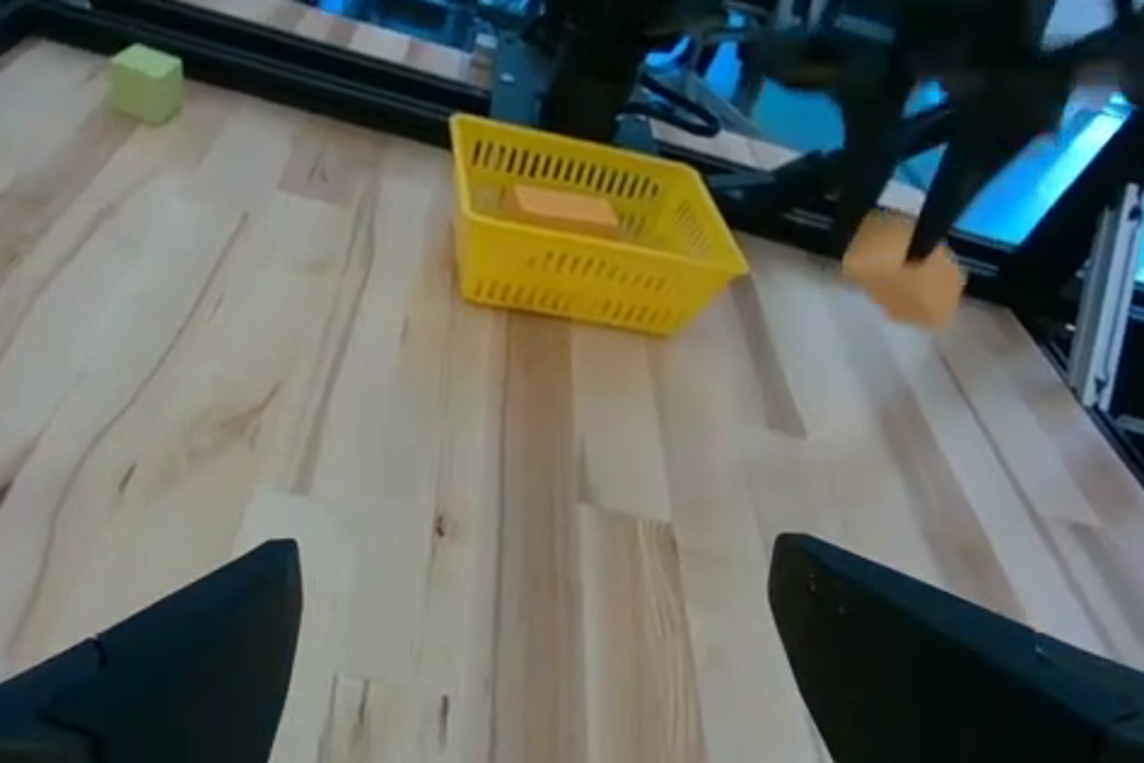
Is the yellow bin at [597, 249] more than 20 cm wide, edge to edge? Nope
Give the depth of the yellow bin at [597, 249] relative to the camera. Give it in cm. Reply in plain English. The yellow bin at [597, 249] is at a depth of 38.7 cm.
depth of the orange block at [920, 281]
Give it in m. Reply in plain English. Seen from the camera, the orange block at [920, 281] lies at a depth of 0.376 m.
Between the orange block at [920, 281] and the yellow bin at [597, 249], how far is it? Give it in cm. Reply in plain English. The yellow bin at [597, 249] and the orange block at [920, 281] sit about 15.6 cm from each other.
